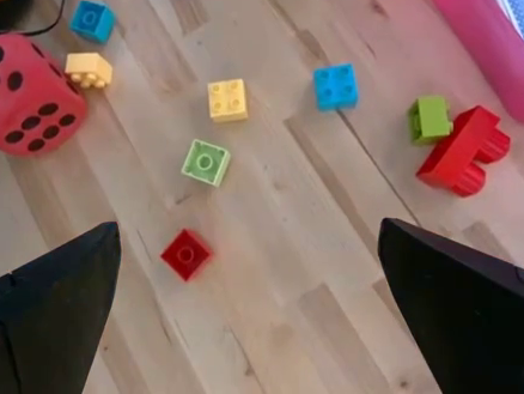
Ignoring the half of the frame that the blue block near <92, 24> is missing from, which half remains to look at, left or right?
left
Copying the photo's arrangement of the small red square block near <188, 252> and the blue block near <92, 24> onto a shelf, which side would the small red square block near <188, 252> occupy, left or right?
right
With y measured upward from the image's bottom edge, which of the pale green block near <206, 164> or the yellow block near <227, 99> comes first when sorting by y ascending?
the pale green block
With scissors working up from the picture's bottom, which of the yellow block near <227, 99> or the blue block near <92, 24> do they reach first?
the yellow block
